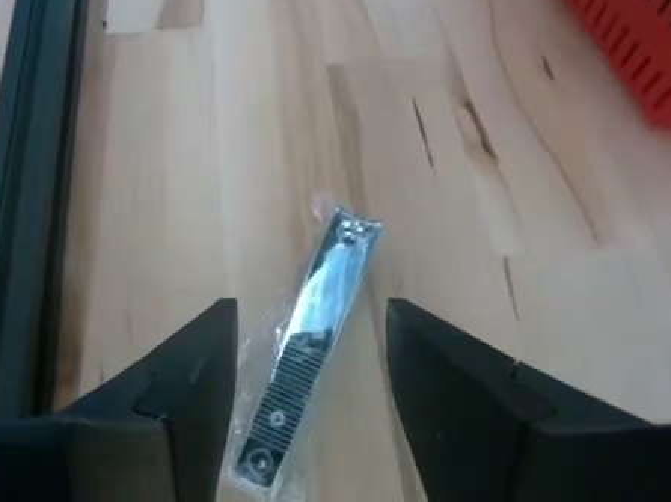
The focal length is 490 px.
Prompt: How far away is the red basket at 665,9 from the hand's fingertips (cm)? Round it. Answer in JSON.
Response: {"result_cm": 16}

